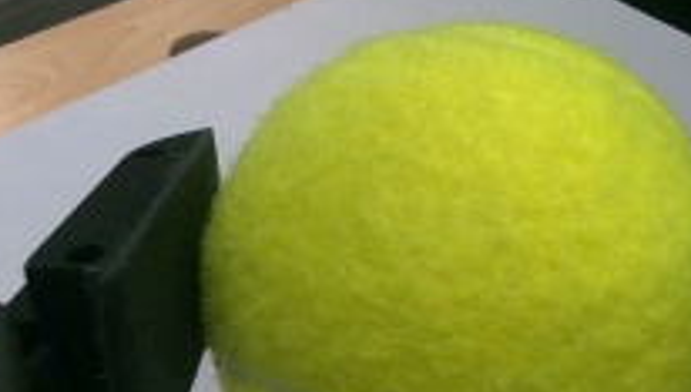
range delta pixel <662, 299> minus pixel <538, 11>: -450 mm
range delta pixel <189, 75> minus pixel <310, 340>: 367 mm
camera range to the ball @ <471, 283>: 59 mm
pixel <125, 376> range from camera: 77 mm
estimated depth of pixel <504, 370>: 58 mm
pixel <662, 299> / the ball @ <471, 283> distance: 18 mm
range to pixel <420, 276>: 59 mm
